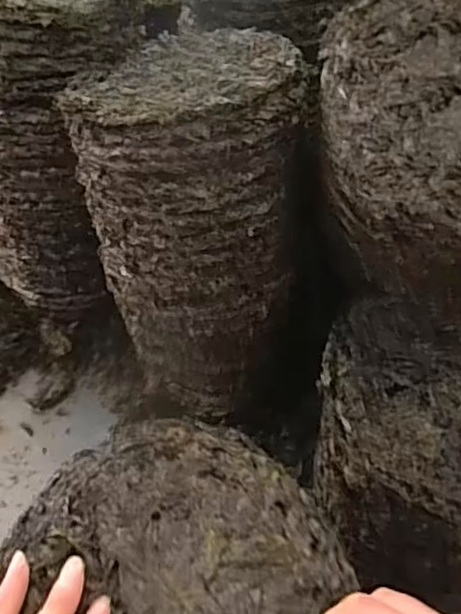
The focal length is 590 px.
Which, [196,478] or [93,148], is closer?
[196,478]

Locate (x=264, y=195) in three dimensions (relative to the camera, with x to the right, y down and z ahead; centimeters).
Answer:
(2.6, -8.7, 45.3)

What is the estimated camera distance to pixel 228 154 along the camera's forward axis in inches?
16.46

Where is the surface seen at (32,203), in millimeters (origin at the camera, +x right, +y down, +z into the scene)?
(-205, -107, 590)

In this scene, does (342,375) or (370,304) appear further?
(370,304)

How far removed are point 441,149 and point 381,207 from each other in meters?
0.053

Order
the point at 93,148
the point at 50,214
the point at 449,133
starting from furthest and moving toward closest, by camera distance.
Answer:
the point at 50,214 → the point at 93,148 → the point at 449,133

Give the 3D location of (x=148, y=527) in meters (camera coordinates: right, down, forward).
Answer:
(-0.048, 0.124, 0.351)

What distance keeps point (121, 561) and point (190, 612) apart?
4.5 centimetres

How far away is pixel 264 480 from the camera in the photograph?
0.363 m

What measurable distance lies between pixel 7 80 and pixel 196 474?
37.8 centimetres

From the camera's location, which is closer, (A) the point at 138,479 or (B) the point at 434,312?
(A) the point at 138,479

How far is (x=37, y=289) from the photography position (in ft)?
2.277

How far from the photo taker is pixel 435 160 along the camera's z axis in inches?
15.29

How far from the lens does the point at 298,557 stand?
1.122 feet

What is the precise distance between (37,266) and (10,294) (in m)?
0.109

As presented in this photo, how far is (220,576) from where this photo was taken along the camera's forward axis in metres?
0.340

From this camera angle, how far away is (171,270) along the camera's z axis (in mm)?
493

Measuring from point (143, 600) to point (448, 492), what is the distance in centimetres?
20.7

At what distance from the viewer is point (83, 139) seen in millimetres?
441

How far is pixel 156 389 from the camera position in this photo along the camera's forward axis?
25.59 inches

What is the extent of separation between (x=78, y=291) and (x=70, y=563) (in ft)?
1.316

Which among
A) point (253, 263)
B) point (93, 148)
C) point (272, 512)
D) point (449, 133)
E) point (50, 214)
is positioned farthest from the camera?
point (50, 214)
